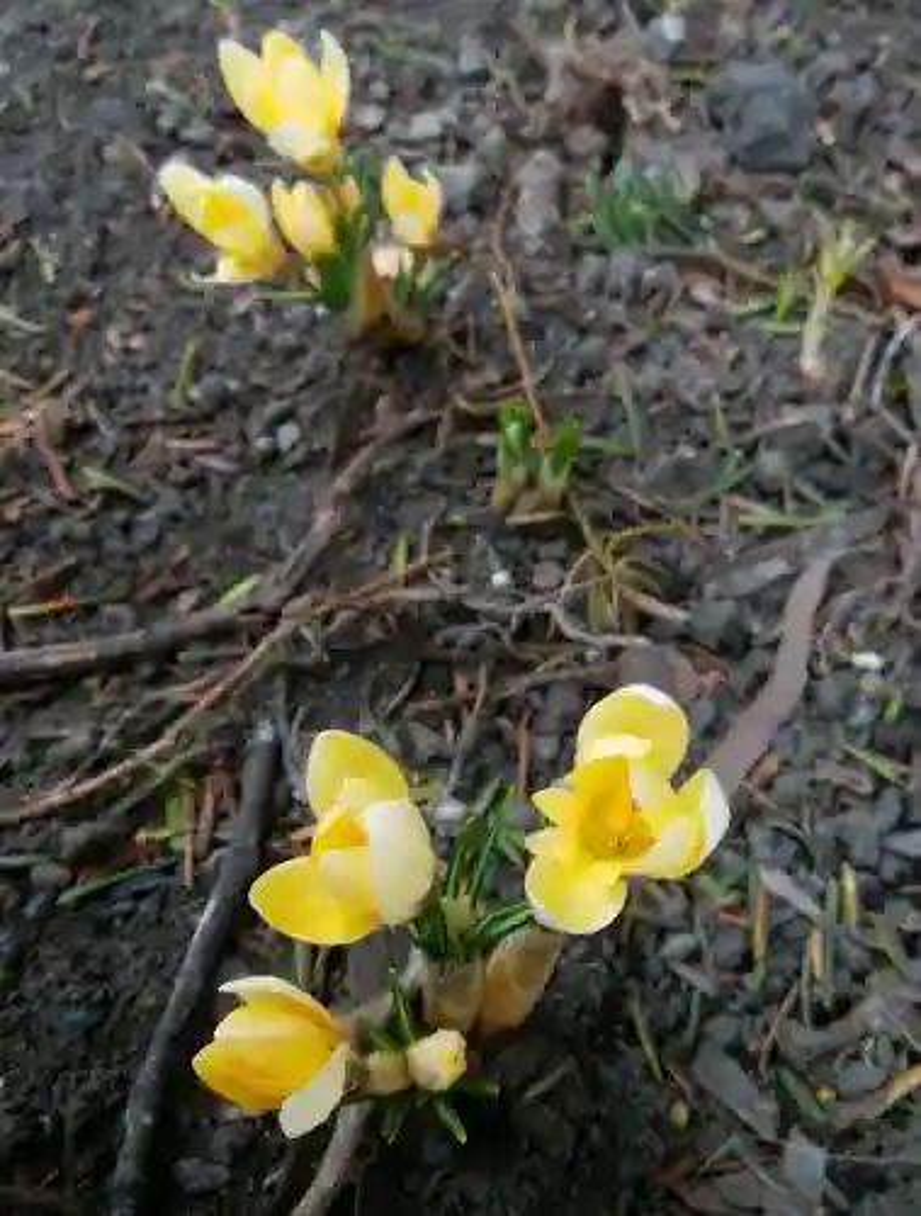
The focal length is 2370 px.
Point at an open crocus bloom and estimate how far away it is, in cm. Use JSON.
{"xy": [620, 813], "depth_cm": 44.5}
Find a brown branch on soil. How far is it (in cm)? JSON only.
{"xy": [778, 682], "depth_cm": 57.3}
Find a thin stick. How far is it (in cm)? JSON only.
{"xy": [518, 344], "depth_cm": 63.6}
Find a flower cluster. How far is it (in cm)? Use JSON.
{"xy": [450, 910], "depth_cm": 47.5}
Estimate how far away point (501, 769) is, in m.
0.56
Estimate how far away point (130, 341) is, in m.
0.65
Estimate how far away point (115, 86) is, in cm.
70.3
